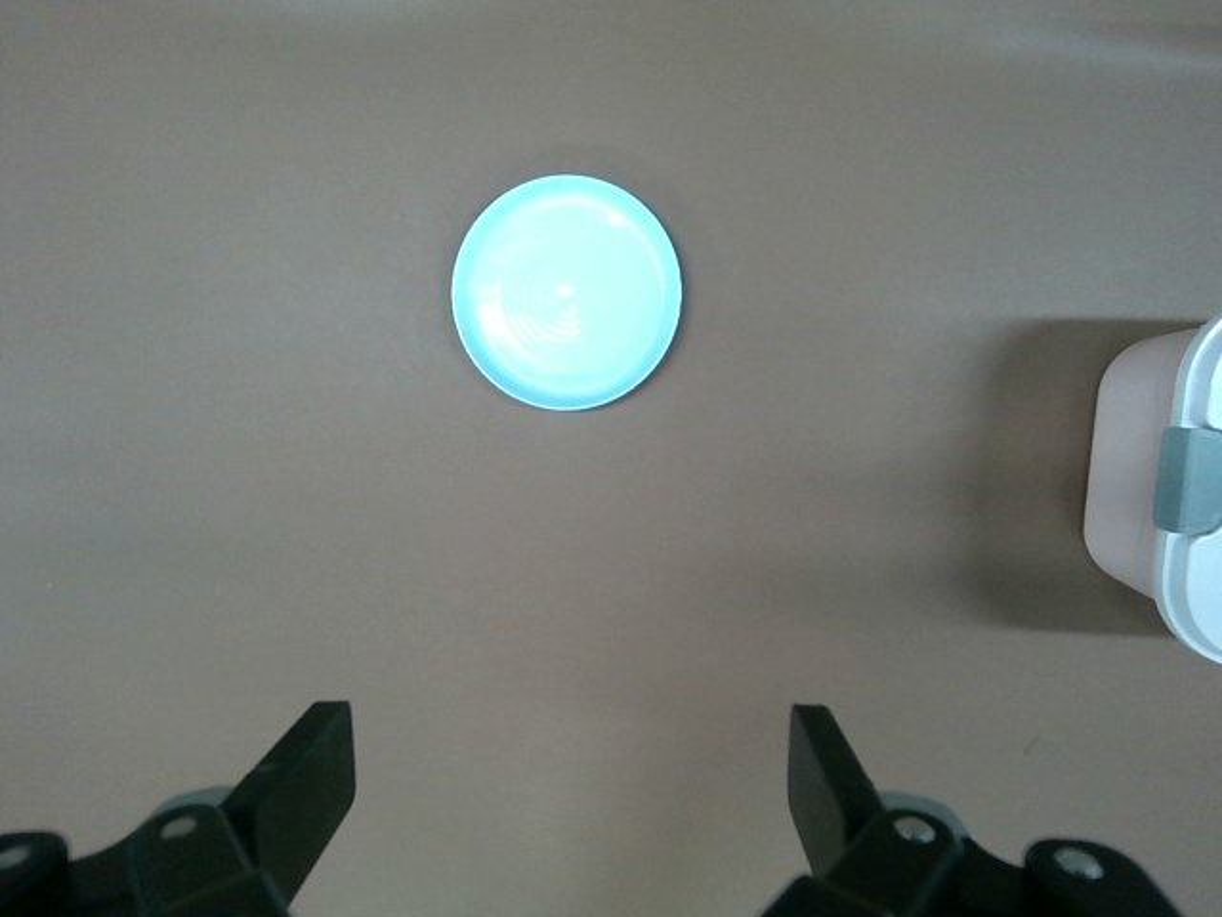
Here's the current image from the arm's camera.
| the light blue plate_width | 187mm |
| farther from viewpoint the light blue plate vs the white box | the light blue plate |
